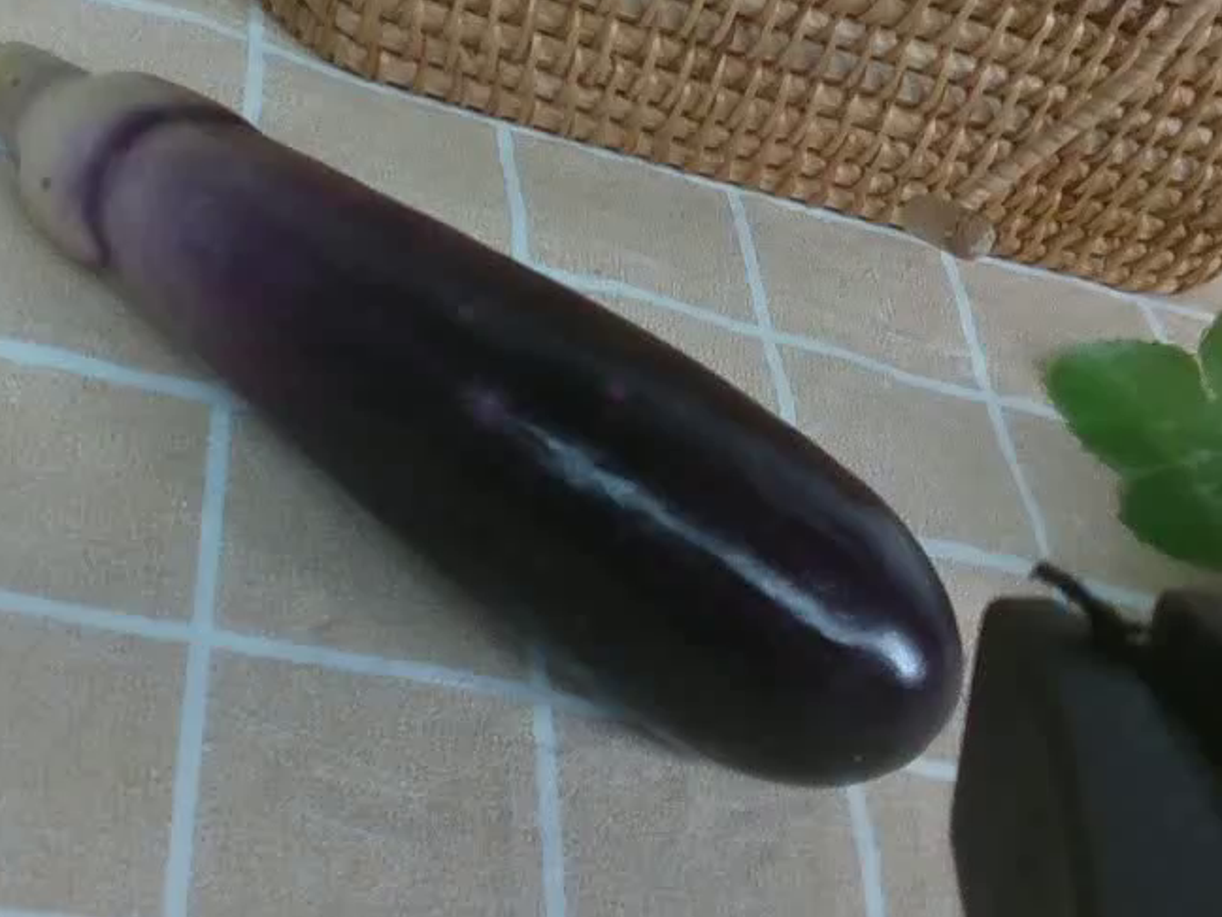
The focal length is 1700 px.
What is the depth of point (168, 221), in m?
0.225
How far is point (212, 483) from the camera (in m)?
0.241
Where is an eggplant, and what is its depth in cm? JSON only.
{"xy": [517, 474], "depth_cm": 20.7}
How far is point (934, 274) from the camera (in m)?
0.337
